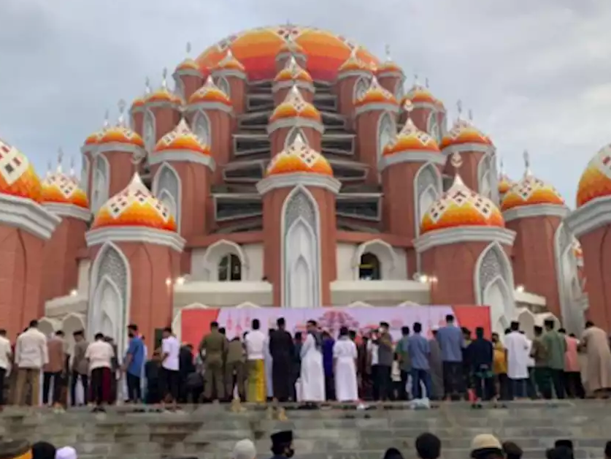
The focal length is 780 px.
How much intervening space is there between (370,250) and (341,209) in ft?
12.0

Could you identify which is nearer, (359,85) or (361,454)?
(361,454)

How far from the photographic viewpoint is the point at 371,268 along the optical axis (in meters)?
26.9

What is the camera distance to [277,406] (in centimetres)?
1101

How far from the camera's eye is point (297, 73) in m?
31.9

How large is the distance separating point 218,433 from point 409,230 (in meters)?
18.3

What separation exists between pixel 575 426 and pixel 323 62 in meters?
28.8

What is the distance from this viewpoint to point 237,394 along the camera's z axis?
1269 centimetres

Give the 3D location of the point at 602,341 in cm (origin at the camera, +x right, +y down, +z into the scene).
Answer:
(453, 170, 1202)

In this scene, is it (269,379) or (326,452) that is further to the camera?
(269,379)

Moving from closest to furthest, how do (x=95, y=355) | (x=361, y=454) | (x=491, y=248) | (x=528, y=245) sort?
(x=361, y=454)
(x=95, y=355)
(x=491, y=248)
(x=528, y=245)

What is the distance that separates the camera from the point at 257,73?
120ft

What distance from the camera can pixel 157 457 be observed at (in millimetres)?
9486

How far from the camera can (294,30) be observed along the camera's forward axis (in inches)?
1505

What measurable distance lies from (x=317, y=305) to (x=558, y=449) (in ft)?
59.1

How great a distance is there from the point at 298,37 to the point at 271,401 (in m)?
28.2

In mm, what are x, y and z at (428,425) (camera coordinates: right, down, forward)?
(1608, 2558, 10353)

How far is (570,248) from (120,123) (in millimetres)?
18175

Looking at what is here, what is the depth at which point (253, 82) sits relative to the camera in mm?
35575

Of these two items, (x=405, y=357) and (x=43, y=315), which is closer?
(x=405, y=357)

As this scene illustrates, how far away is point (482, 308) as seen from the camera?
19096mm

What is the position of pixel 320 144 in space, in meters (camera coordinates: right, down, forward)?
(0.56, -3.30, 30.09)

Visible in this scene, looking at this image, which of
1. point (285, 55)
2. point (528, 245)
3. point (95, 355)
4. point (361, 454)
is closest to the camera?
point (361, 454)
